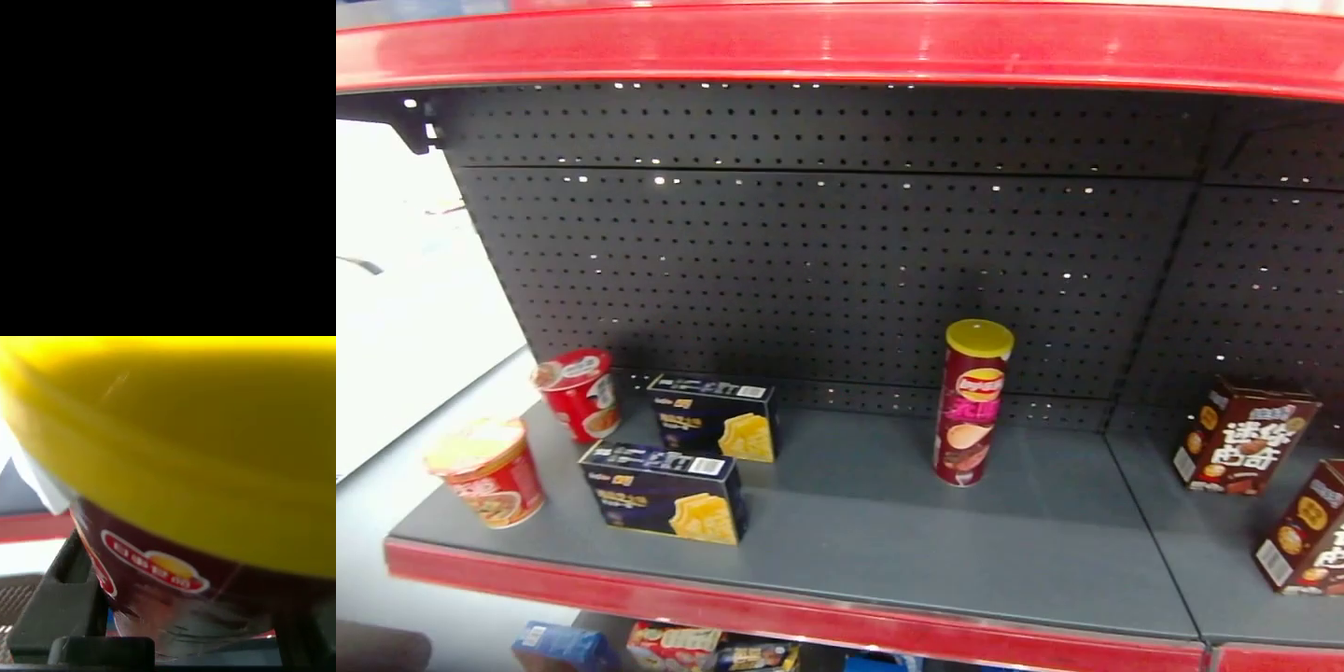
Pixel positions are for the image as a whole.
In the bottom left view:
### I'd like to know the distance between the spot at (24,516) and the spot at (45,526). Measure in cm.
3.1

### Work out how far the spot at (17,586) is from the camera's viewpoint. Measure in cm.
39.7

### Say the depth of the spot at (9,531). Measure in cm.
43.1

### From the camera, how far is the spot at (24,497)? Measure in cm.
43.5

